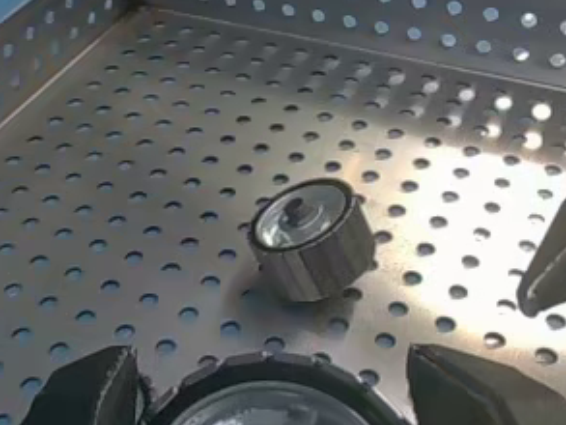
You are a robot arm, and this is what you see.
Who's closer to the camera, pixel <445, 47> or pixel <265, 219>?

pixel <265, 219>

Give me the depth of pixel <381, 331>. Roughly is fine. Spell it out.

two hundred twenty-nine millimetres

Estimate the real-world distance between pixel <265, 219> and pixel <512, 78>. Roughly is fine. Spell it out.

one hundred thirty-four millimetres

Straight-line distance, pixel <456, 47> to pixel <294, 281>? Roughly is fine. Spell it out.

one hundred forty-one millimetres

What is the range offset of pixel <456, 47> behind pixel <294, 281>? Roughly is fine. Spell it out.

ninety-three millimetres

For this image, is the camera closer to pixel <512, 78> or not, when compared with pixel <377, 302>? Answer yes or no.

no

